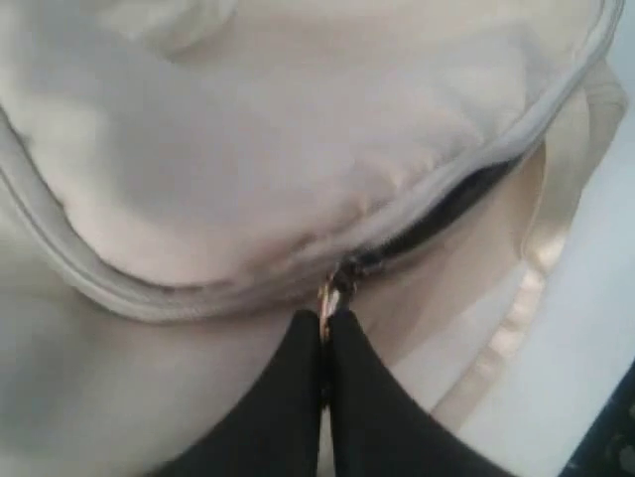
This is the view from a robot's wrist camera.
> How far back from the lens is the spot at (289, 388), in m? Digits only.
0.082
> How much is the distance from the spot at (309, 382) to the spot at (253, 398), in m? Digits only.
0.011
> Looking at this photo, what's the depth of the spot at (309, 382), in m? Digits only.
0.085
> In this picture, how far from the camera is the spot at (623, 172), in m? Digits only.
0.442
